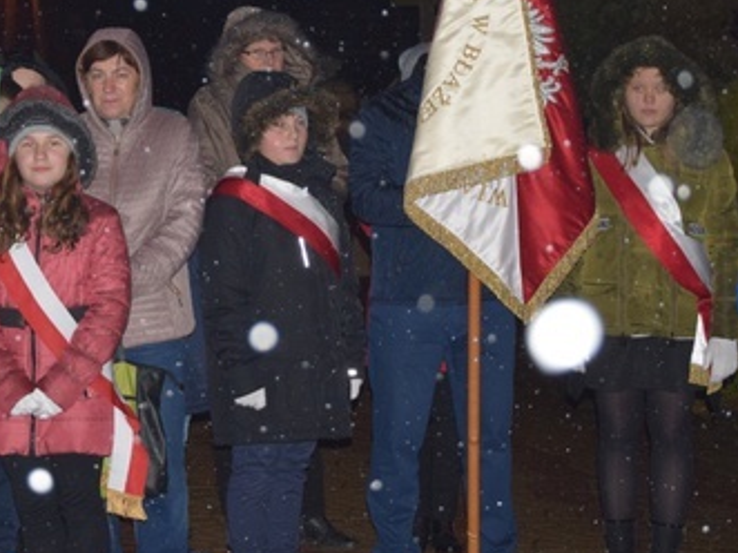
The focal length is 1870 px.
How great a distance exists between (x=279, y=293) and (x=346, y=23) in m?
28.9

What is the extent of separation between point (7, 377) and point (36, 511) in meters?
0.51

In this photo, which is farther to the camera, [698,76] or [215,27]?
[215,27]

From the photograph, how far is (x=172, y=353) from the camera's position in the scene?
271 inches

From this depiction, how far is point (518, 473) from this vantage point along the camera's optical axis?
986 centimetres

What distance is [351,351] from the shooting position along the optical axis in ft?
23.0

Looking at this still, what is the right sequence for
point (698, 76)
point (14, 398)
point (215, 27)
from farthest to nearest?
point (215, 27)
point (698, 76)
point (14, 398)

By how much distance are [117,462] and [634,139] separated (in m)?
2.39

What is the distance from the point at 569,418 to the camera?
1165cm

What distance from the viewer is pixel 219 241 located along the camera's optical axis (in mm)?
6798

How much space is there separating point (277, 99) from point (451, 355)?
4.25 feet

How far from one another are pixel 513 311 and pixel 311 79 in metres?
1.28

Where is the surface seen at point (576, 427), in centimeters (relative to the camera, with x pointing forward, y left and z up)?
(1136, -123, -89)

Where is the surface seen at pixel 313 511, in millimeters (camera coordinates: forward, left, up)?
(8289, 247, -1031)

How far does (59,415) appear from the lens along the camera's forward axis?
6.24 metres

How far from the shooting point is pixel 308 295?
682 centimetres

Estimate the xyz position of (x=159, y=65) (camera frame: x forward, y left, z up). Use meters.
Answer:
(37.56, 4.23, 4.26)

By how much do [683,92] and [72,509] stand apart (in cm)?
282

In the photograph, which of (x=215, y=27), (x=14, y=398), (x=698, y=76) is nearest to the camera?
(x=14, y=398)

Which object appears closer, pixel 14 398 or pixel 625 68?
pixel 14 398

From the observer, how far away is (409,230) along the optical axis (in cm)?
731

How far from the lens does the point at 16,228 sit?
6.29 m

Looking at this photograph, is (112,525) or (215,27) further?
(215,27)
